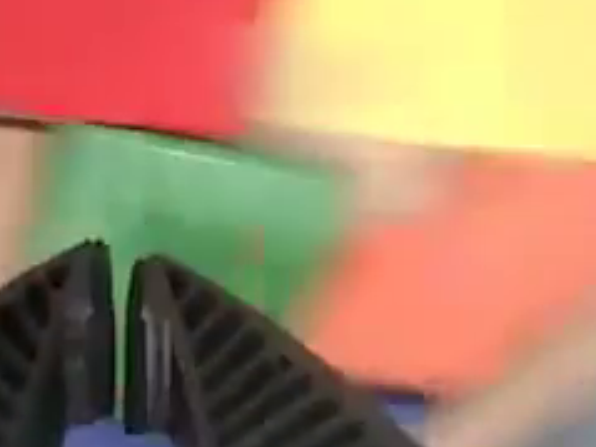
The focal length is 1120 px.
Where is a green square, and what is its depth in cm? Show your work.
Position in the image: (253, 218)
Endpoints: (39, 211), (321, 260)
Apparent size = √((321 - 39)² + (260 - 211)²) = 286 px
Real size ≈ 3.8 cm
Distance = focal length × real size / apparent size = 1120 × 3.8 / 286 = 14.9 cm
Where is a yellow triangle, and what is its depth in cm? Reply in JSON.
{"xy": [460, 6], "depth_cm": 14.7}
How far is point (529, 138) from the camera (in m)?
0.152
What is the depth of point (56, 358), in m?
0.111
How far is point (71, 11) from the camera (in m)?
0.137
